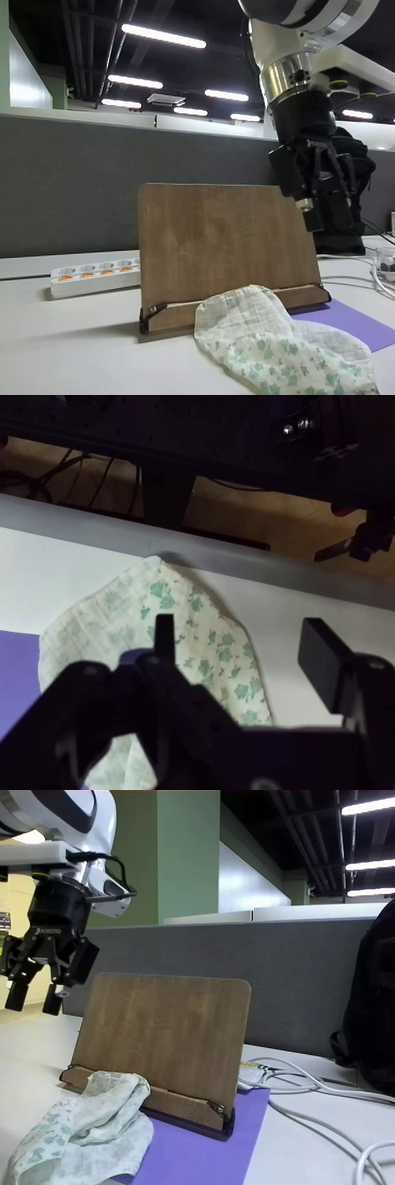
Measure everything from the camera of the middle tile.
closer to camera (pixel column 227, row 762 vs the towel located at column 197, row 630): pixel column 227, row 762
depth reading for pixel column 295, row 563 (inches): 16.2
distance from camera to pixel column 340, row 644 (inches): 5.7
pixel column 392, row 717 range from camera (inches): 3.8
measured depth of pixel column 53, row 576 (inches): 14.9
